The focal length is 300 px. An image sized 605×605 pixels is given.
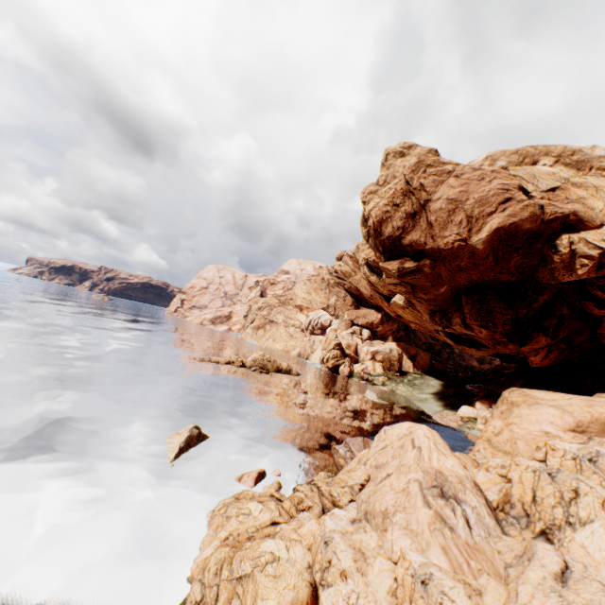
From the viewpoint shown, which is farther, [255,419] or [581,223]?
[581,223]

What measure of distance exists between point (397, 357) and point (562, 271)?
38997 millimetres

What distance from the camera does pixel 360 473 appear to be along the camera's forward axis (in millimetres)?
9375

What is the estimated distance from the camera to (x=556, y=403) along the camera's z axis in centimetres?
1000

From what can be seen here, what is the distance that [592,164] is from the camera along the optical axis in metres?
38.8

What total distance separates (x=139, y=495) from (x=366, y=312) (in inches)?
2731

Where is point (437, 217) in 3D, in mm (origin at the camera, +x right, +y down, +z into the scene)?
(15600, -9798, 35031)

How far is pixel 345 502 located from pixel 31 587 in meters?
8.63

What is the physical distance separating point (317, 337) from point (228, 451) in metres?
59.1

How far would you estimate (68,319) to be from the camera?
52688 millimetres

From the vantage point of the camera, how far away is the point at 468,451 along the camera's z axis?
29.8 metres

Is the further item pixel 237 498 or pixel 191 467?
pixel 191 467

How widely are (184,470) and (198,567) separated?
7.68 meters

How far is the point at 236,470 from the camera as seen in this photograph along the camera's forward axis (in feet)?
53.2

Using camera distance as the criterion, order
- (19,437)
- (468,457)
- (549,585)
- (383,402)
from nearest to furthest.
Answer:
(549,585) < (468,457) < (19,437) < (383,402)

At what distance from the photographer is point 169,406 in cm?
2333

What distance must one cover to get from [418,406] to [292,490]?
38.6 m

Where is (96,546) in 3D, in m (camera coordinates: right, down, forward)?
(-6.56, 7.79, 9.65)

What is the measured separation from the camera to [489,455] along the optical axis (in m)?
10.8

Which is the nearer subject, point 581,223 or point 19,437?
point 19,437

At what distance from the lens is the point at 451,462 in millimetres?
8391

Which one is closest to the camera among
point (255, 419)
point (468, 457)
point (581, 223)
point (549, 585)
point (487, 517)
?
point (549, 585)

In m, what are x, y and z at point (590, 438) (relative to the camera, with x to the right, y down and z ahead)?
(8.72, 4.11, 9.16)
